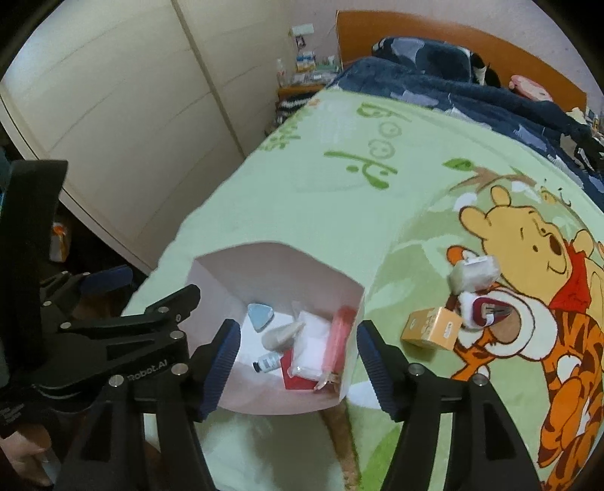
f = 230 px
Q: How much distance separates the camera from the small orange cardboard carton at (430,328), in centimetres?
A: approximately 24.1 cm
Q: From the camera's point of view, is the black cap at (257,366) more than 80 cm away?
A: no
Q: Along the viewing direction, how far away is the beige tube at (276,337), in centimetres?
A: approximately 32.5 cm
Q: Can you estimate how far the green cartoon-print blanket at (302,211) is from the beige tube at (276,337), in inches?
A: approximately 10.1 in
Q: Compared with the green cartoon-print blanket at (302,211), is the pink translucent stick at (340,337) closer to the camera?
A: yes
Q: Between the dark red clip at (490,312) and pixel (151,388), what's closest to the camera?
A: pixel (151,388)
